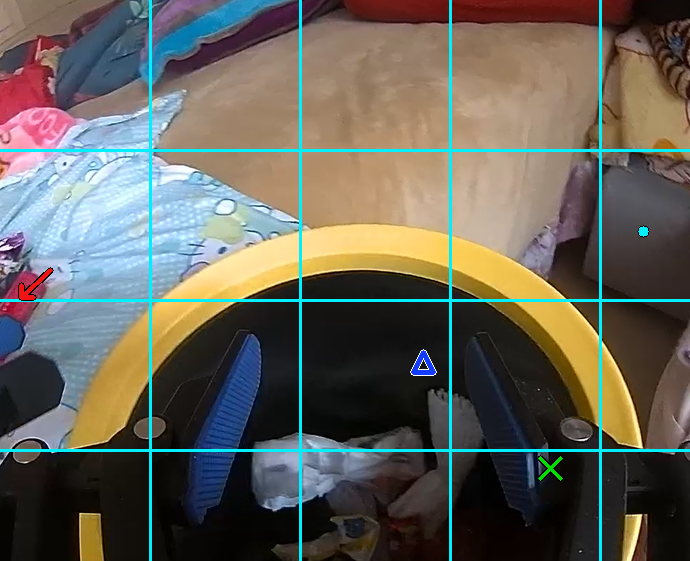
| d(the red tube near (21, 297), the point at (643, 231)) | 31 inches. |
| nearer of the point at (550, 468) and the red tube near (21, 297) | The point at (550, 468). |
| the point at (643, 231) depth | 22 inches. |
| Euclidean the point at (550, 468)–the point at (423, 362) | 9 inches. |
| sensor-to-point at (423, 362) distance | 12 inches. |
